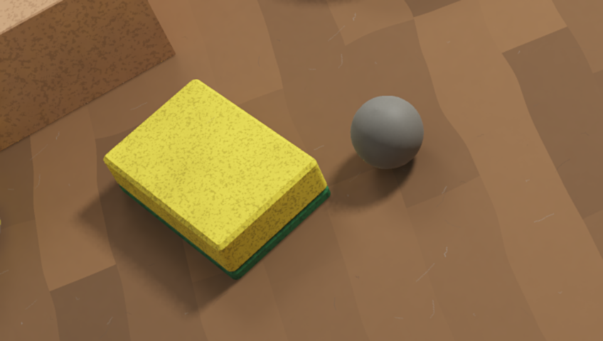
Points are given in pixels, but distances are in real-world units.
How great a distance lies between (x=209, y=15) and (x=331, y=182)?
0.521ft

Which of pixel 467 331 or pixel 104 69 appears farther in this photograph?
pixel 104 69

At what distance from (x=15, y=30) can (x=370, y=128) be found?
205mm

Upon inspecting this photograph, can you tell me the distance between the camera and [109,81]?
0.888m

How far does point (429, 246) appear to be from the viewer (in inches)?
29.71

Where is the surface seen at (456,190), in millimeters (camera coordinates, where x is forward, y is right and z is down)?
(771, 75, 10)

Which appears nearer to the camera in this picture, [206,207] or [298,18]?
[206,207]

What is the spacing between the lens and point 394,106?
77.1 cm

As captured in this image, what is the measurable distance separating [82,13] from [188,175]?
12.0 cm

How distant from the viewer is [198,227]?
0.769m

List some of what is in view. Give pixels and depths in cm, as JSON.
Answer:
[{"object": "ball", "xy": [387, 132], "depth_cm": 76.6}]

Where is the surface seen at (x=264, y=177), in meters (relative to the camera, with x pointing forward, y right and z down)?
(0.777, -0.018, 0.004)

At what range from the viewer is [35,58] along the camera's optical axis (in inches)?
33.78

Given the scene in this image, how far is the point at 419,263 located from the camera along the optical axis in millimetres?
750

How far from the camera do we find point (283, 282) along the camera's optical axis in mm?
768

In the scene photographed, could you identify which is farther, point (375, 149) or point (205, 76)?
point (205, 76)

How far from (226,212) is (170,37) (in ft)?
0.561

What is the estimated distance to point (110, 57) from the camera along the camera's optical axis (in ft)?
2.880
